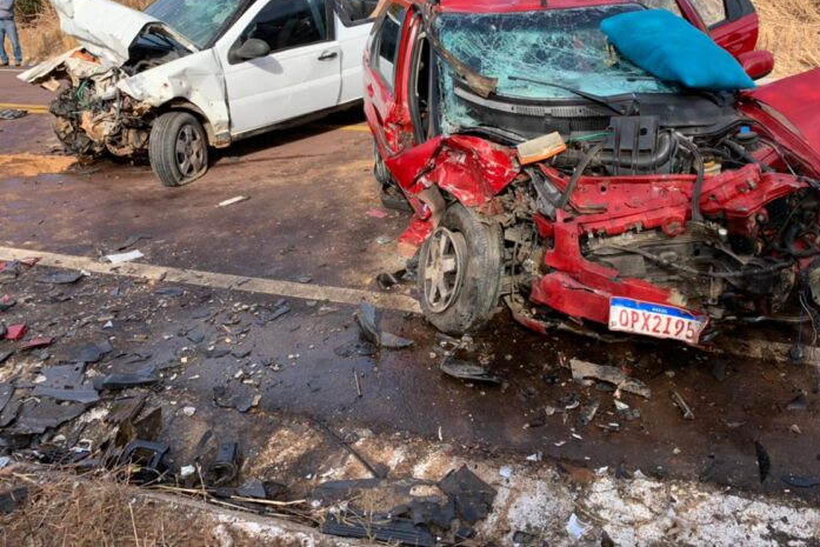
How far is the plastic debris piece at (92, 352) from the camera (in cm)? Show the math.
Edges: (67, 355), (112, 349)
Real span: about 25.0 cm
Apparent span = sqrt((112 - 67)^2 + (355 - 349)^2) = 45 px
Focal length: about 750 px
Distance from the camera = focal length * real span / apparent span = 750 * 25.0 / 45 = 416.7 cm
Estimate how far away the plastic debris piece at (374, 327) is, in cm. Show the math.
Edges: (358, 305), (406, 348)
Real span: about 36.5 cm
Apparent span = sqrt((406 - 358)^2 + (348 - 305)^2) = 64 px
Distance from the camera = focal length * real span / apparent span = 750 * 36.5 / 64 = 427.7 cm
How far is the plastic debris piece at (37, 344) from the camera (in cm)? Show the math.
Edges: (21, 347), (53, 341)
Real span: about 19.1 cm
Apparent span = sqrt((53 - 21)^2 + (347 - 341)^2) = 33 px
Distance from the camera = focal length * real span / apparent span = 750 * 19.1 / 33 = 434.1 cm
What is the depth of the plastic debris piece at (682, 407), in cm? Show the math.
Edges: (673, 390), (692, 420)
Real span: about 16.5 cm
Apparent span = sqrt((692 - 673)^2 + (420 - 390)^2) = 36 px
Distance from the camera = focal length * real span / apparent span = 750 * 16.5 / 36 = 343.8 cm
